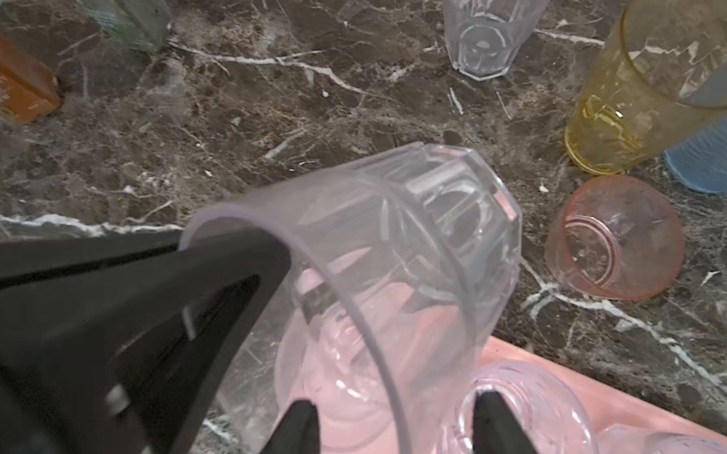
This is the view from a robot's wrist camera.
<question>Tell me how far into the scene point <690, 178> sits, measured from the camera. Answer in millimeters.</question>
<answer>329 mm.</answer>
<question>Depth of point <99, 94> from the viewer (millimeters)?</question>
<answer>421 mm.</answer>
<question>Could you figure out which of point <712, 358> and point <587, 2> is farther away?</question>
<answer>Point <587, 2>.</answer>
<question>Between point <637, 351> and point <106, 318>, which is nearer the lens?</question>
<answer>Point <106, 318>.</answer>
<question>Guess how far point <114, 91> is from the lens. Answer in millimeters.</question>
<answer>421 mm.</answer>
